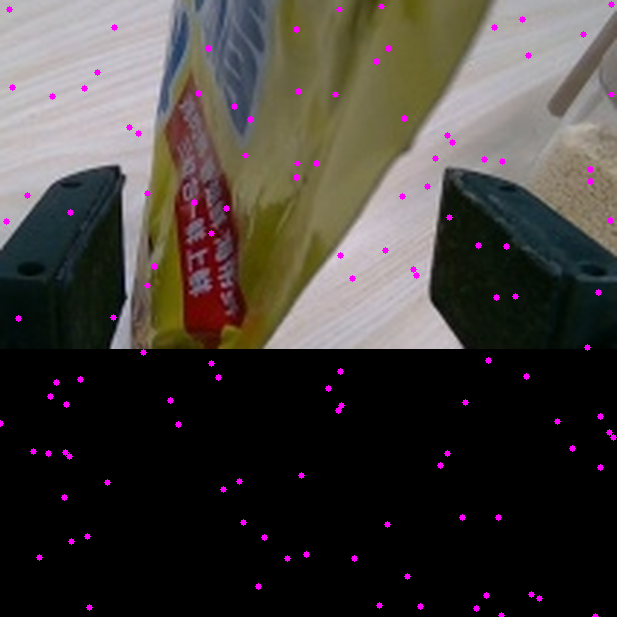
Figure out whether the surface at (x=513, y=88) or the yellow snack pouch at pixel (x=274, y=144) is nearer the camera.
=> The yellow snack pouch at pixel (x=274, y=144)
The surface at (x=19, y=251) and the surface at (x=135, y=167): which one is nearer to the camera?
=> The surface at (x=19, y=251)
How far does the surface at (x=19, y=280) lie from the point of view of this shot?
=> 6.8 centimetres
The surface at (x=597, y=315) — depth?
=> 7.7 centimetres
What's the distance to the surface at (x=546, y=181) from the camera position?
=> 26.1 centimetres
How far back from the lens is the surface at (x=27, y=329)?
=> 6.9 centimetres
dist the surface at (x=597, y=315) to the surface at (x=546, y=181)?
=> 19.3 centimetres
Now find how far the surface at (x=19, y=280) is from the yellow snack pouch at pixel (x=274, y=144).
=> 3.3 centimetres
